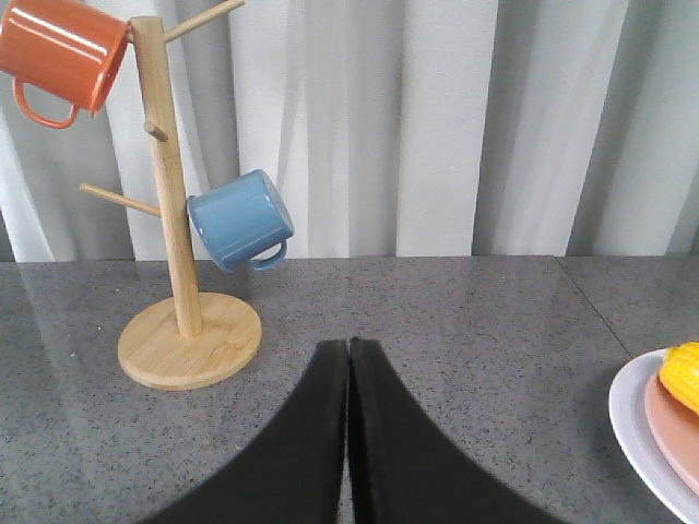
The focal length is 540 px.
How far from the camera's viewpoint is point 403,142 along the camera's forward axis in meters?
0.603

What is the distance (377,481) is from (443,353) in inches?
18.46

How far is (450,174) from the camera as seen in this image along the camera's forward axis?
0.619m

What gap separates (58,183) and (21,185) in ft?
0.135

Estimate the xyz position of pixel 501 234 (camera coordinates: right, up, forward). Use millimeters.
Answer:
(197, 19, 680)

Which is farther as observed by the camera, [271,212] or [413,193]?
[413,193]

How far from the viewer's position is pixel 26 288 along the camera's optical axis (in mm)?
595

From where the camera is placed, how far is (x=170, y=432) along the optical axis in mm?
430

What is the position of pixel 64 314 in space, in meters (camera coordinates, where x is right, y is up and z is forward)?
(-0.288, -0.067, 0.557)

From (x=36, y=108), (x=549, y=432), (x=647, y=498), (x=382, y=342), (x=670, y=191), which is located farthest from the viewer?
(x=670, y=191)

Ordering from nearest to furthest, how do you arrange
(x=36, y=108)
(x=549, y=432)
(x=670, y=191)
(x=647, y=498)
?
(x=647, y=498), (x=549, y=432), (x=36, y=108), (x=670, y=191)

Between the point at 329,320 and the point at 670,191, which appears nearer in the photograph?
the point at 329,320

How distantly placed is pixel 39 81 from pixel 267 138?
248mm

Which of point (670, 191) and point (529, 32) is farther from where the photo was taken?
point (670, 191)

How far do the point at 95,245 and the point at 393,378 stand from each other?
66.1 cm

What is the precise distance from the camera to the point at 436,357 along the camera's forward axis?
20.25 inches

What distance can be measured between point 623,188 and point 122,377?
0.597 meters

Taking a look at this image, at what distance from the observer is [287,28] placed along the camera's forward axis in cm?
52.1

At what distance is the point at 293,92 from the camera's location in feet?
1.816

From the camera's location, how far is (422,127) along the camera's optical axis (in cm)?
58.8

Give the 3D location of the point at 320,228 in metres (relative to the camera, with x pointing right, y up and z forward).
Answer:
(-0.031, 0.025, 0.653)

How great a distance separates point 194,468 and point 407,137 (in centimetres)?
39.3

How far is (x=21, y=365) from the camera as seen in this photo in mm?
491
